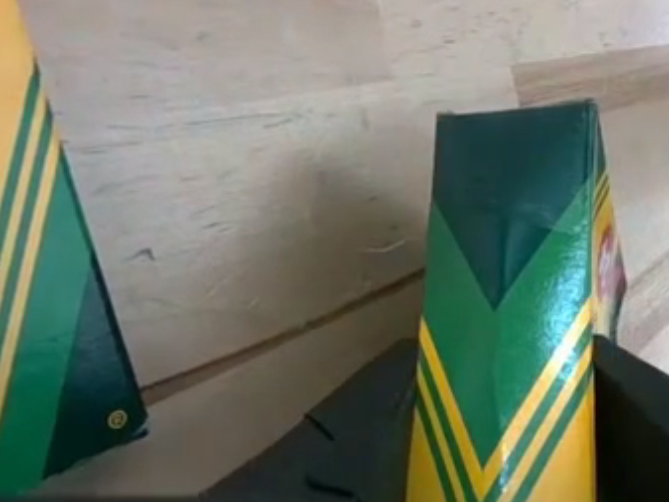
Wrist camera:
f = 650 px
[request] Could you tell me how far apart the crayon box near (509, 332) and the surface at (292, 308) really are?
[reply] roughly 4.8 centimetres
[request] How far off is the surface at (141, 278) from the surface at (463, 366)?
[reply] roughly 5.2 centimetres
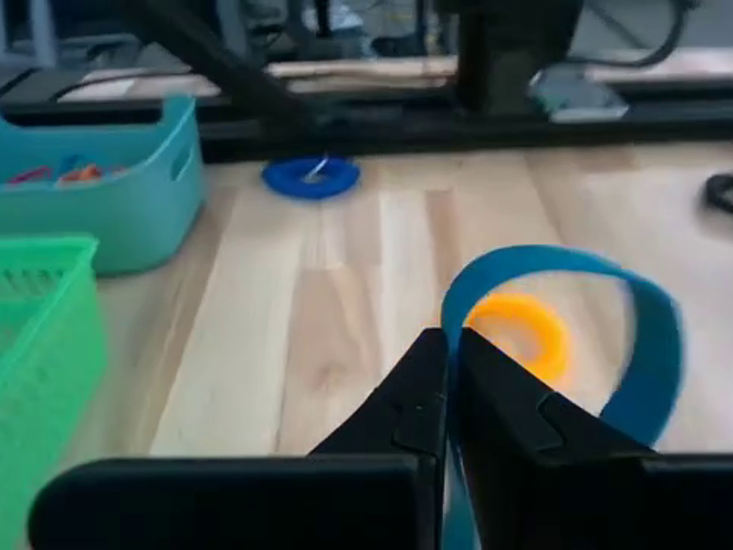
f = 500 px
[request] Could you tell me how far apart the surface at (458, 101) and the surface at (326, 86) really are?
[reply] roughly 10.5 centimetres
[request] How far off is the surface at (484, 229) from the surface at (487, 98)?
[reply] roughly 10.6 centimetres
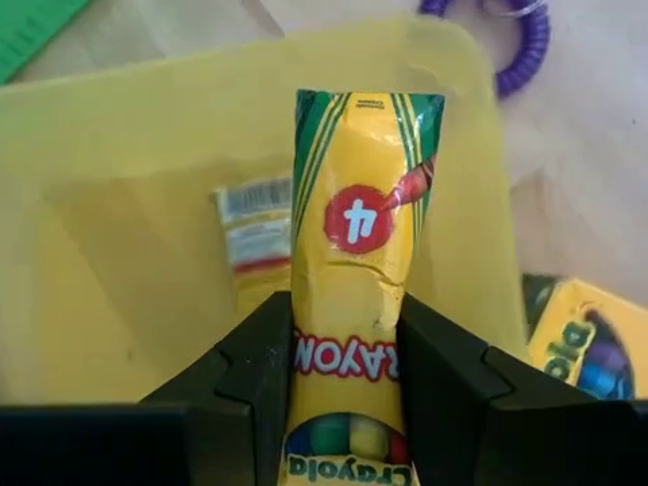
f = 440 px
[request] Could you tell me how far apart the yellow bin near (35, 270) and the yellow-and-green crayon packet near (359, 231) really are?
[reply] roughly 16.3 centimetres
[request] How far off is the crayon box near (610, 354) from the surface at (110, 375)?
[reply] roughly 17.7 centimetres
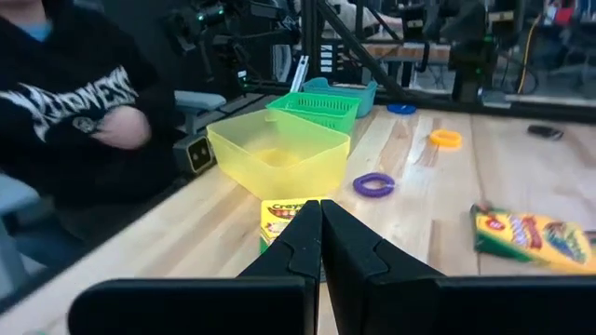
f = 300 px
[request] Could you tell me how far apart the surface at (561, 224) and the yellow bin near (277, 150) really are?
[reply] roughly 37.7 centimetres
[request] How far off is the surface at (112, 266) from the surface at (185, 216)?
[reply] roughly 9.3 centimetres
